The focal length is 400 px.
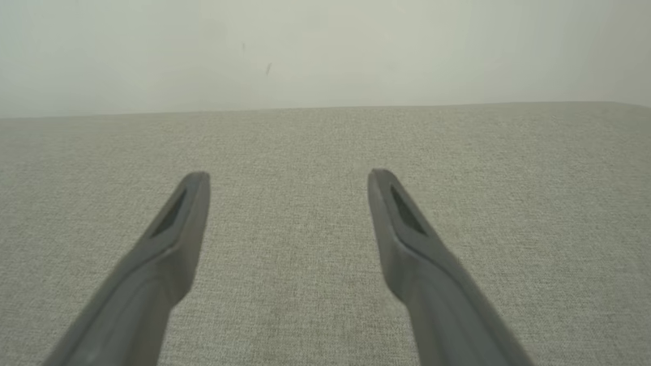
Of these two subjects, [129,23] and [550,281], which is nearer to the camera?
[550,281]

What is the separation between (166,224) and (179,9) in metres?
0.555

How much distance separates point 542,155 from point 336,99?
33.2 centimetres

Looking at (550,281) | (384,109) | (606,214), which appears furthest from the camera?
(384,109)

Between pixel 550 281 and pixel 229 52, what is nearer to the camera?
pixel 550 281

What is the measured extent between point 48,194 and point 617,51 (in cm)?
69.1

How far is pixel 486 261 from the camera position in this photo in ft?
0.792

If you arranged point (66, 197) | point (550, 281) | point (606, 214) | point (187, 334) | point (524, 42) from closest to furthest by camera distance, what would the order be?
point (187, 334)
point (550, 281)
point (606, 214)
point (66, 197)
point (524, 42)

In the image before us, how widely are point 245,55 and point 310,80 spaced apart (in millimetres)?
105

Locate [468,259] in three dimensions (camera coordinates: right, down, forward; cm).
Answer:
(8.7, 4.6, 24.3)

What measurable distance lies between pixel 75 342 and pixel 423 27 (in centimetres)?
56.5

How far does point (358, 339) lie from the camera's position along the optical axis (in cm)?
20.4

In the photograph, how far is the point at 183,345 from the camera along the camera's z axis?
20.4 cm

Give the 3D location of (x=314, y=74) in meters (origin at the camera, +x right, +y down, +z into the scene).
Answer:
(-0.014, -0.163, 0.587)

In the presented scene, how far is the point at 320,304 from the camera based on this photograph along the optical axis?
22.0 cm

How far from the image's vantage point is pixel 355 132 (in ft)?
1.252

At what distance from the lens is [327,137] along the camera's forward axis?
1.235ft

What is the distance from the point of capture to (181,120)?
44.2cm

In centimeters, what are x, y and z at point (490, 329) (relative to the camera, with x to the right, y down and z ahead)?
(2.7, 2.4, 6.6)

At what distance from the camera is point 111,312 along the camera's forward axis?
0.068 meters

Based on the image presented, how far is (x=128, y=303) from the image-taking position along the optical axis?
0.071 metres

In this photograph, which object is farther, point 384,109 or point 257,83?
point 257,83

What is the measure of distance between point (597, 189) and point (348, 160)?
0.186 metres
